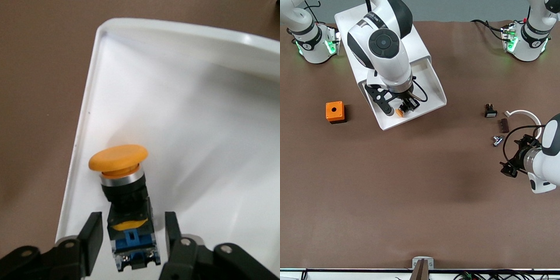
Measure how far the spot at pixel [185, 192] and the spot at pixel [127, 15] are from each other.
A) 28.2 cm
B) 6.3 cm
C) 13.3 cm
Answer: A
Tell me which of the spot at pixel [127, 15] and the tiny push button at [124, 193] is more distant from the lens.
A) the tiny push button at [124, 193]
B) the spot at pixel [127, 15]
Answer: B
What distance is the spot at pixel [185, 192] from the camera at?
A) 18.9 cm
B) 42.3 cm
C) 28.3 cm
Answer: A
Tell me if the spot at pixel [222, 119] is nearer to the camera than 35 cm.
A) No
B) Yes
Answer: B
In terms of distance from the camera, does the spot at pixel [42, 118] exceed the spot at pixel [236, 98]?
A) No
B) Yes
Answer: B
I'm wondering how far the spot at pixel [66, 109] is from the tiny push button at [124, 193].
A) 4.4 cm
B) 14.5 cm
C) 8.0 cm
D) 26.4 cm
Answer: D
